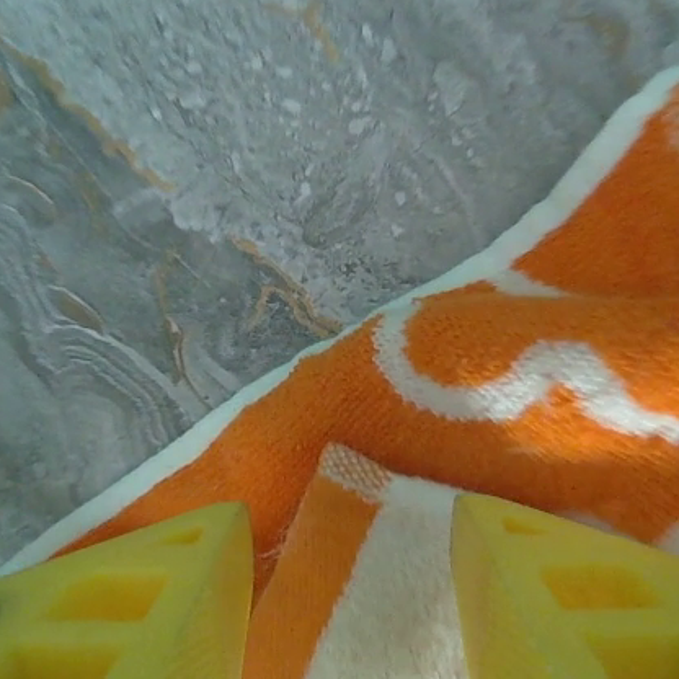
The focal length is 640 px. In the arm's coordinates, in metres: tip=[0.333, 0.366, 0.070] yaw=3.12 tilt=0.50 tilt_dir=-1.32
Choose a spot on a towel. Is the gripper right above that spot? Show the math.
Towel: pixel (639, 369)
Going straight down, the gripper lands at: (369, 486)
Offset right in the picture ~ 0.044 m
Offset up in the picture ~ 0.022 m
Picture right, in the arm's axes = (cos(yaw), sin(yaw)) = (cos(3.12), sin(3.12)) = (-1.000, 0.022)
Picture up, in the arm's axes = (-sin(yaw), cos(yaw)) = (-0.022, -1.000)
Move = offset right * picture right + offset up * picture up = 0.044 * (-1.000, 0.022) + 0.022 * (-0.022, -1.000) = (-0.044, -0.021) m
New position = tip + move = (0.333, 0.366) + (-0.044, -0.021) = (0.289, 0.345) m
Length of the move = sqrt((-0.044)**2 + (-0.021)**2) = 0.049 m
Lined up (within 0.02 m)? 0.049 >= 0.02, so no
